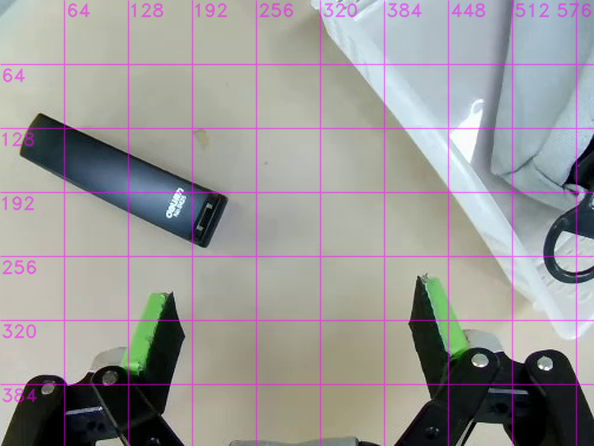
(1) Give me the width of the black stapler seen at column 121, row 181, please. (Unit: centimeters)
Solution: approx. 2.8 cm
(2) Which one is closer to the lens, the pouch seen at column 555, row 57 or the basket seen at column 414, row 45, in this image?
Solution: the pouch
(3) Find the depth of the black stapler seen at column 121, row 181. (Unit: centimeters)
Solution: approx. 21.9 cm
